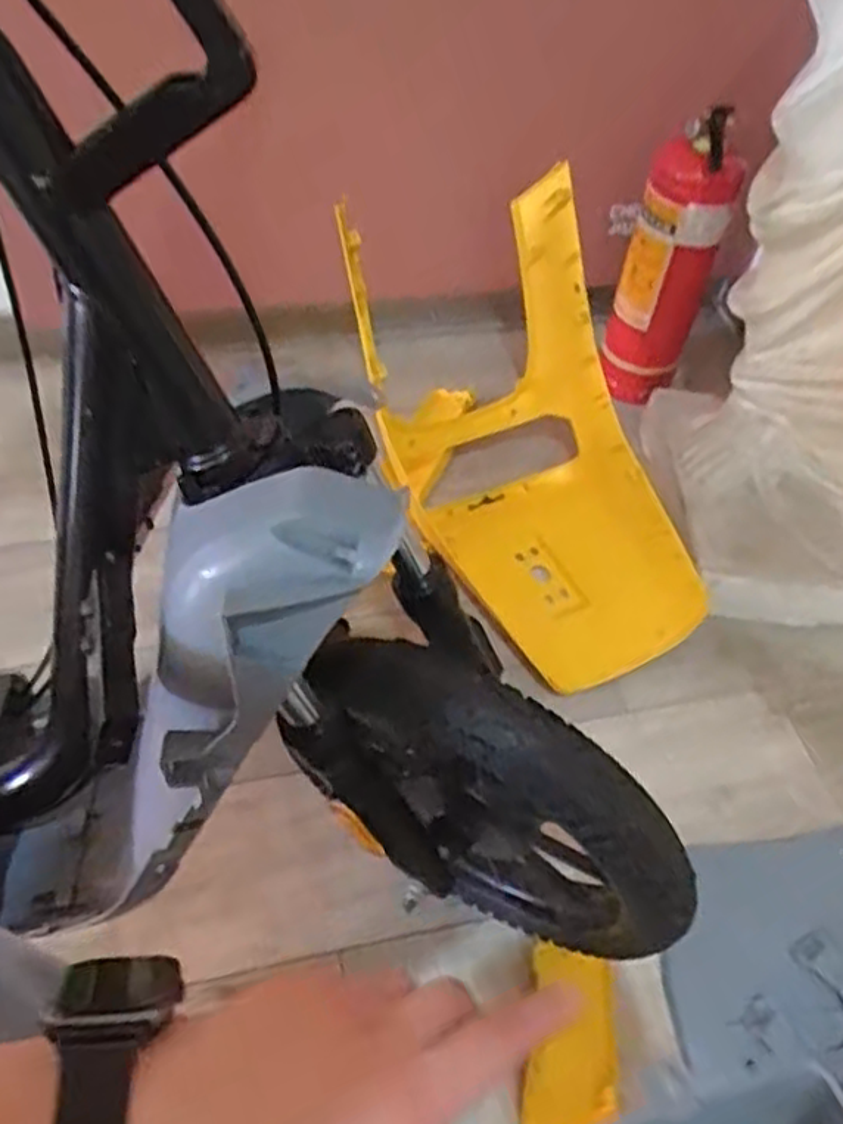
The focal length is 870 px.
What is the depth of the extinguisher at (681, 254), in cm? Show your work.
Edge pixels: (724, 104), (623, 403)
True size ≈ 47.6 cm
Size in the image = √((724 − 623)² + (403 − 104)²) = 316 px
Distance = focal length × true size ÷ size in the image = 870 × 47.6 ÷ 316 = 131.1 cm
